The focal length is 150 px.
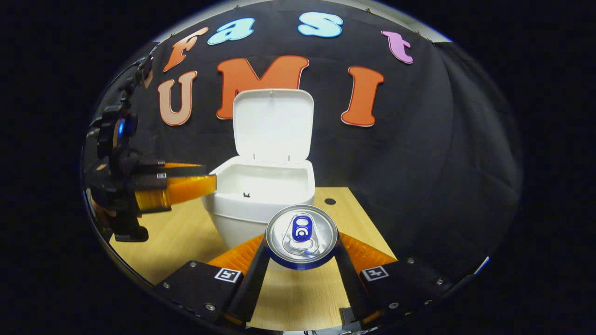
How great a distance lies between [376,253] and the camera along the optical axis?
0.294 feet

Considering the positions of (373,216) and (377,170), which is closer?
(377,170)

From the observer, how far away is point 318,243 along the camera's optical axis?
0.109 metres

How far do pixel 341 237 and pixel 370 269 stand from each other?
0.205 feet

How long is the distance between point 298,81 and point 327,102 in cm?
13.1

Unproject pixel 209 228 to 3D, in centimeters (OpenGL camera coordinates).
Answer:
(-31.4, -22.5, -42.5)

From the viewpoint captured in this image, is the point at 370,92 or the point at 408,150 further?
the point at 408,150

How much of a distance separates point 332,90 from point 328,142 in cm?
22.5

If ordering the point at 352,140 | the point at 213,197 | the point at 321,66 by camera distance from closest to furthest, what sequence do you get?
the point at 213,197 → the point at 321,66 → the point at 352,140

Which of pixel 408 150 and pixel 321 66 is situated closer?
pixel 321 66

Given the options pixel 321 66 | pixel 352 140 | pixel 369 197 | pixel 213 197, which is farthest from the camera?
pixel 369 197

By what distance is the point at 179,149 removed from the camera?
49.7 centimetres

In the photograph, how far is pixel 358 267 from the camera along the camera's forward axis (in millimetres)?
75

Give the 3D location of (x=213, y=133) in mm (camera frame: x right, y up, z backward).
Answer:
(-347, 178, -515)

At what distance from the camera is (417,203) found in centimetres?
61.3

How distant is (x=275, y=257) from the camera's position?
0.103 m

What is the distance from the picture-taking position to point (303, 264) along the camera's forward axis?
96 millimetres

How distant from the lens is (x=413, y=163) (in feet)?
2.024

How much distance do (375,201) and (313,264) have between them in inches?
30.58

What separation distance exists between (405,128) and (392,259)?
65.4 centimetres

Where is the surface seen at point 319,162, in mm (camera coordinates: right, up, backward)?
(83, 44, -608)

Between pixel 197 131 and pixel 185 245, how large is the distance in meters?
0.504

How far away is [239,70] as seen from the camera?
38.2cm
